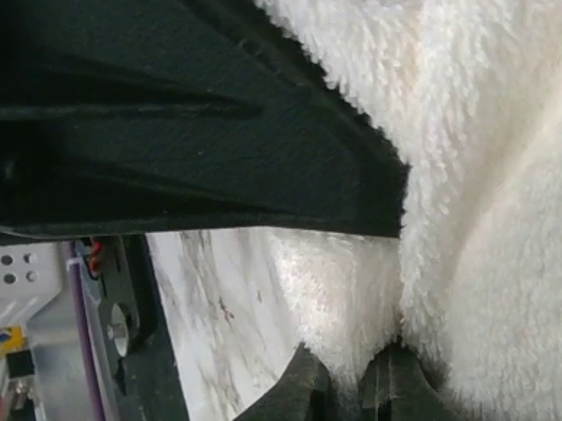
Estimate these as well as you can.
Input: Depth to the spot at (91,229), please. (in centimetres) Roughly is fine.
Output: approximately 12 centimetres
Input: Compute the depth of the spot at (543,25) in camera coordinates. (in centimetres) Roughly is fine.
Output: approximately 9 centimetres
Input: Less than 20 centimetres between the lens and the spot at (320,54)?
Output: yes
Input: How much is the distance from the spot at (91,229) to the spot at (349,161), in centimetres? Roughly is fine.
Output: approximately 5 centimetres
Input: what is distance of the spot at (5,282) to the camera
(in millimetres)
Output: approximately 536 millimetres
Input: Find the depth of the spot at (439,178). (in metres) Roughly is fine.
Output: approximately 0.10 metres
